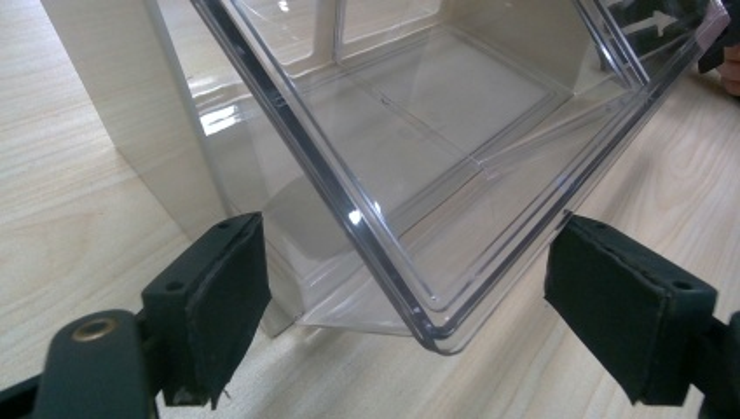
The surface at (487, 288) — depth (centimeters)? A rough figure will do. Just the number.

7

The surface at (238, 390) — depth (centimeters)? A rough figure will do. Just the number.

12

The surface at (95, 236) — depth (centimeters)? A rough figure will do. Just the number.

15

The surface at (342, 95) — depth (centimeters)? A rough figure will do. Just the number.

23

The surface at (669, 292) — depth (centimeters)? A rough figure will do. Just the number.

6

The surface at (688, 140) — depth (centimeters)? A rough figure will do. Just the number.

26

